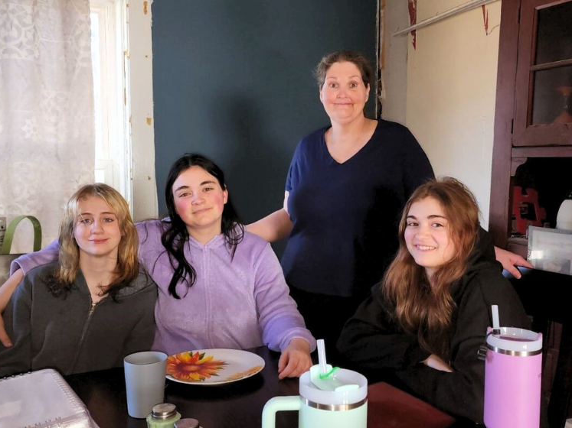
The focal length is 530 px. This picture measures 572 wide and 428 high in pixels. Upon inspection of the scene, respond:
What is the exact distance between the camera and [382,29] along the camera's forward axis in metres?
2.94

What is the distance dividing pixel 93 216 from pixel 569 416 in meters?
1.94

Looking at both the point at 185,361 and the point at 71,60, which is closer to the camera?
the point at 185,361

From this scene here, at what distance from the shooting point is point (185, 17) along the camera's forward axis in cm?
243

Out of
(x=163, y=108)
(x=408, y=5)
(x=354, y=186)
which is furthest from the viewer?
(x=408, y=5)

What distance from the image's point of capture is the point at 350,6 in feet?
9.34

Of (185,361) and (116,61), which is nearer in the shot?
(185,361)

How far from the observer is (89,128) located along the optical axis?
2.35 meters

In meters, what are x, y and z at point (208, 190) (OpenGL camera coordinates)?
(-0.20, 0.06, -1.38)

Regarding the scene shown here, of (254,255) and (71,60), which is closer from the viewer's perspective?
(254,255)

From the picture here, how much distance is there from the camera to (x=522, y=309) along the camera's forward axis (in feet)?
3.55

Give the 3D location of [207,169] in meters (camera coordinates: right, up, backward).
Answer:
(-0.21, 0.12, -1.41)

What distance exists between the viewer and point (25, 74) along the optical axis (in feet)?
7.26

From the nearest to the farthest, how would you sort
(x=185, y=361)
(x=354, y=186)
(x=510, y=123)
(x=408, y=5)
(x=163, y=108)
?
(x=185, y=361), (x=354, y=186), (x=510, y=123), (x=163, y=108), (x=408, y=5)

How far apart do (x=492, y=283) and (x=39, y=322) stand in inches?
42.2

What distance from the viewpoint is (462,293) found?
1.12 meters

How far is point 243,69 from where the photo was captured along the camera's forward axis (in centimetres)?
259

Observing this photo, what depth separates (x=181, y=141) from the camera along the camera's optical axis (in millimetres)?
2468

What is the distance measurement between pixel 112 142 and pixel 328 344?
1.56 meters

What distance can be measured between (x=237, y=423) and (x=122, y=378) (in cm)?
29

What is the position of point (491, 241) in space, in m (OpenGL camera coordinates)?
(0.48, -0.06, -1.23)

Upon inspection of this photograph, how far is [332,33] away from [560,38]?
125 centimetres

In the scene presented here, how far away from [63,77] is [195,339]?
4.96 feet
